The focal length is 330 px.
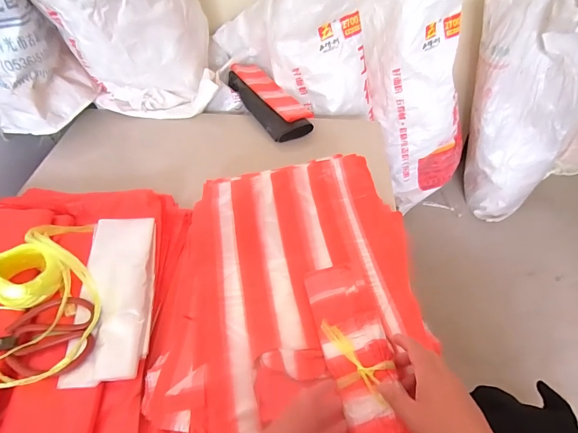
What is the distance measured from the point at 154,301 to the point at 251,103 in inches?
20.83

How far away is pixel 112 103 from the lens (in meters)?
0.819

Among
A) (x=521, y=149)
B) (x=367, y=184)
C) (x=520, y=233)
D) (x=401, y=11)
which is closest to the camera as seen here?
(x=367, y=184)

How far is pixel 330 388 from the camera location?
1.350 ft

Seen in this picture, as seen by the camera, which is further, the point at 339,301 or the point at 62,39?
the point at 62,39

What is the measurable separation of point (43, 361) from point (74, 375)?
2.36 inches

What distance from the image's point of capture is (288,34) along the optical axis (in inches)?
31.56

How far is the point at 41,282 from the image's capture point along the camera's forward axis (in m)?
0.469

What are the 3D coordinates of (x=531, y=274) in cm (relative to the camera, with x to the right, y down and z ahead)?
(81.0, 19.4, 111.6)

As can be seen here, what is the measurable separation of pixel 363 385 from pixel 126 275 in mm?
378

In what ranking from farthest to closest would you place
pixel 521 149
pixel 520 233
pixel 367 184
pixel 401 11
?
1. pixel 520 233
2. pixel 521 149
3. pixel 401 11
4. pixel 367 184

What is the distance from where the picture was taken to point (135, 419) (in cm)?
42.9

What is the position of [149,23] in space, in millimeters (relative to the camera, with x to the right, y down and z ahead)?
(-295, -408, 705)

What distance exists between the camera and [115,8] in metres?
0.656

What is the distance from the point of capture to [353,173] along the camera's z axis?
62.6 cm

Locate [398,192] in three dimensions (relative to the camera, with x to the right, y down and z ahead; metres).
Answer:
(0.367, -0.081, 1.119)

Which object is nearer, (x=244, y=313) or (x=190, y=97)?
(x=244, y=313)

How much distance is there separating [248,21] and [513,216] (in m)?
1.068

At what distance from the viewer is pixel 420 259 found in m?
1.072

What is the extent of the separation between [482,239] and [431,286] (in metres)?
0.308

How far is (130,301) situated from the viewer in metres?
0.498

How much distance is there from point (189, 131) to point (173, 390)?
0.585 m
